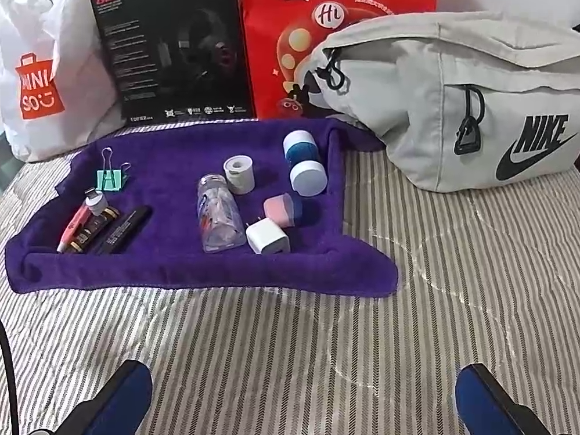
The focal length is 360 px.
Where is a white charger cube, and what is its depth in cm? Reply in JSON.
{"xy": [266, 239], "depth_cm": 29.3}
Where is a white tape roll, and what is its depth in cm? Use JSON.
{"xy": [237, 168], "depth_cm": 34.8}
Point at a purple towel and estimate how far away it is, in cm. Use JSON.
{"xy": [169, 160], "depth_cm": 41.5}
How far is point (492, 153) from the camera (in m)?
0.308
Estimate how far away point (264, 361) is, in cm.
26.0
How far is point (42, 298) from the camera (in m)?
0.304
